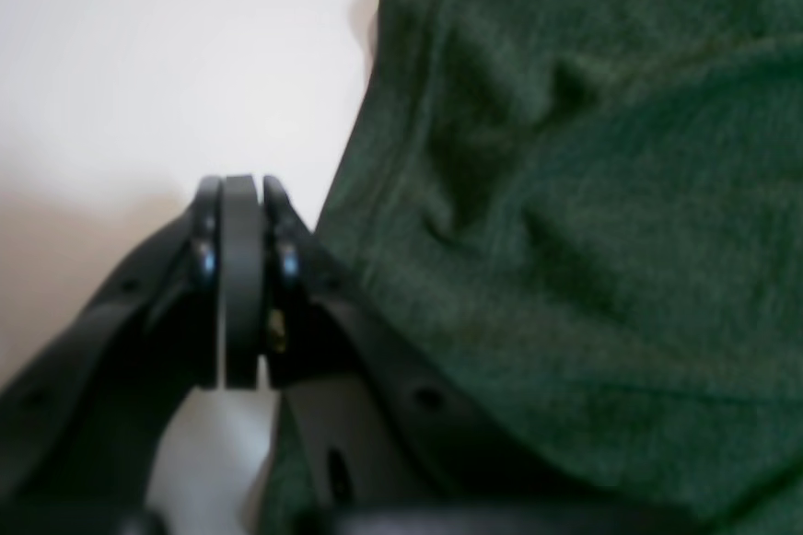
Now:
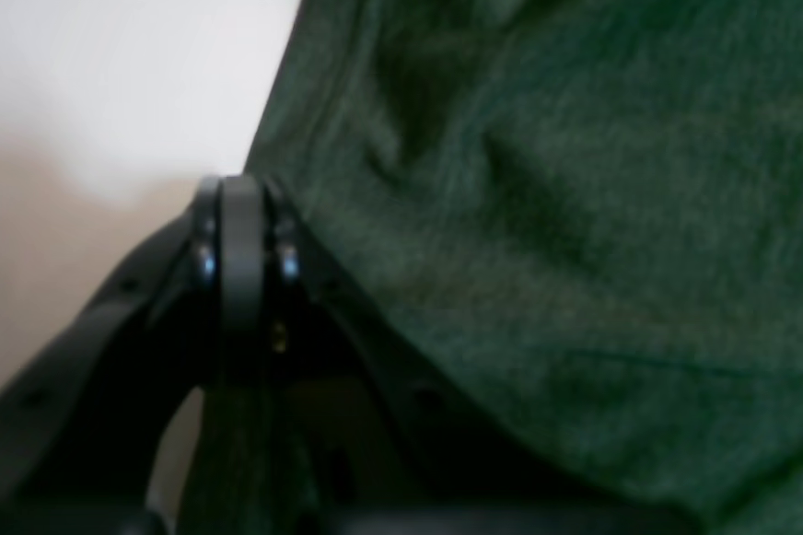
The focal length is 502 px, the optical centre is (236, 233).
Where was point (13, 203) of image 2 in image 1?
[97, 260]
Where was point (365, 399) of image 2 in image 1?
on the gripper
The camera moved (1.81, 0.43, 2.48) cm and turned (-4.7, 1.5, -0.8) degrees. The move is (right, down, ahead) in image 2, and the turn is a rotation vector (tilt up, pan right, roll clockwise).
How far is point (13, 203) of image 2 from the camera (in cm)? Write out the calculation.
In image 1: (97, 260)
Lens distortion: small
Without the rotation = (97, 260) rotated by (4.7, -1.5, 0.8) degrees = (83, 217)
Parallax in x = 83 - 13 = 70 px
Pixels from centre = 83 - 236 = -153 px
Depth = (focal length × move right - pixels from centre × move ahead) / parallax = (502 × 1.81 - (-153) × 2.48) / 70 = (908.62 - (-379.44)) / 70 = 1288.06 / 70 = 18.4 cm
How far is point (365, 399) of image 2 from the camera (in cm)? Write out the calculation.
In image 1: it moves with the camera, so can't triangulate
Depth ≈ 6.8 cm
